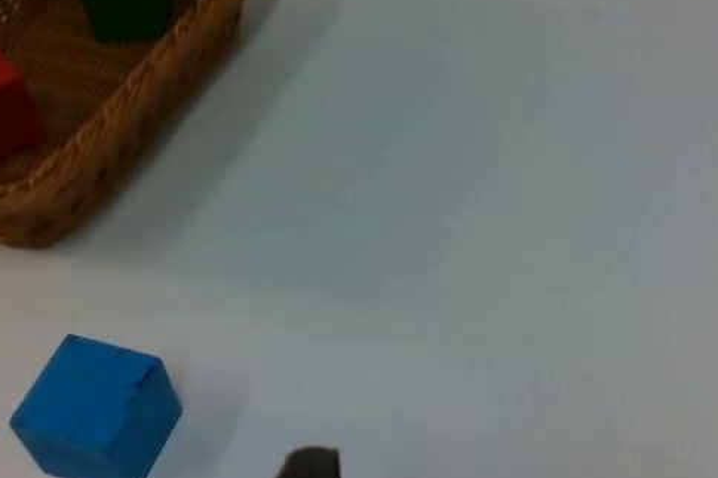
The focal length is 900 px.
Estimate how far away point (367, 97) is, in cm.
59.3
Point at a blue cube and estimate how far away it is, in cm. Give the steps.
Location: (97, 411)
Edges: (35, 378), (163, 448)
Size in the image = sqrt((163 - 35)^2 + (448 - 378)^2) = 146 px
Physical size ≈ 6.7 cm
Depth = focal length * physical size / size in the image = 900 * 6.7 / 146 = 41.3 cm
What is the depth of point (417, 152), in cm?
55.9
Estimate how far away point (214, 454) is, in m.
0.432
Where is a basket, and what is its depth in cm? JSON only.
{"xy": [128, 122], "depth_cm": 50.9}
